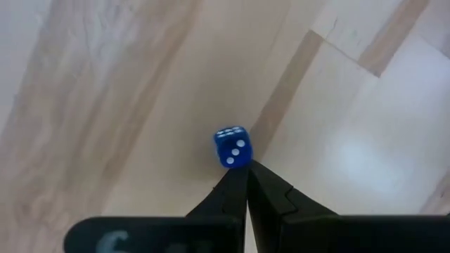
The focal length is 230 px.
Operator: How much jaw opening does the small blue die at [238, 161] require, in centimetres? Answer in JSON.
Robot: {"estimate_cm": 1.4}
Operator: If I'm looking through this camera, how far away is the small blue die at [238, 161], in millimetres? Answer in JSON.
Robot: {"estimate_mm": 95}
